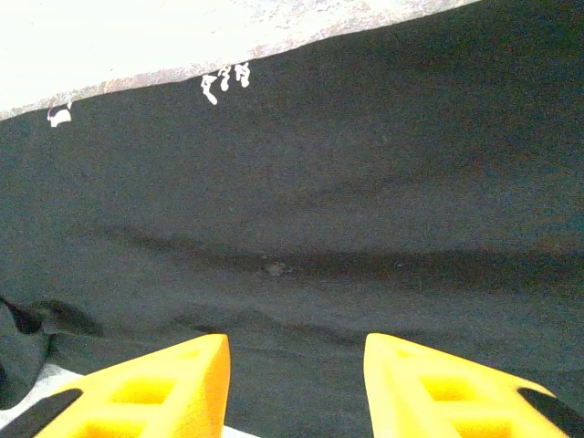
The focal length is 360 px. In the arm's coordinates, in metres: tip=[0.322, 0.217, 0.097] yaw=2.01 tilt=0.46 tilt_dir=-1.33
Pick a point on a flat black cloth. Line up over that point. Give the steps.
Flat black cloth: pixel (319, 182)
Where the gripper would land: (373, 237)
Error right in the image: about -0.026 m
Error up in the image: about 0.022 m
Image right, in the arm's axes = (cos(yaw), sin(yaw)) = (cos(2.01), sin(2.01)) = (-0.425, 0.905)
Image up, in the arm's axes = (-sin(yaw), cos(yaw)) = (-0.905, -0.425)
Move = error right * image right + error up * image up = -0.026 * (-0.425, 0.905) + 0.022 * (-0.905, -0.425) = (-0.009, -0.033) m
New position = tip + move = (0.322, 0.217) + (-0.009, -0.033) = (0.313, 0.184) m
Distance to move = sqrt((-0.009)^2 + (-0.033)^2) = 0.034 m
Lined up to begin with (within 0.02 m)? 0.034 >= 0.02, so no
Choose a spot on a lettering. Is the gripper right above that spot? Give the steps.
Lettering: pixel (224, 82)
Where the gripper would land: (373, 237)
Error right in the image: about -0.073 m
Error up in the image: about 0.065 m
Image right, in the arm's axes = (cos(yaw), sin(yaw)) = (cos(2.01), sin(2.01)) = (-0.425, 0.905)
Image up, in the arm's axes = (-sin(yaw), cos(yaw)) = (-0.905, -0.425)
Move = error right * image right + error up * image up = -0.073 * (-0.425, 0.905) + 0.065 * (-0.905, -0.425) = (-0.028, -0.094) m
New position = tip + move = (0.322, 0.217) + (-0.028, -0.094) = (0.294, 0.123) m
Distance to move = sqrt((-0.028)^2 + (-0.094)^2) = 0.098 m
Lined up (within 0.02 m)? 0.098 >= 0.02, so no
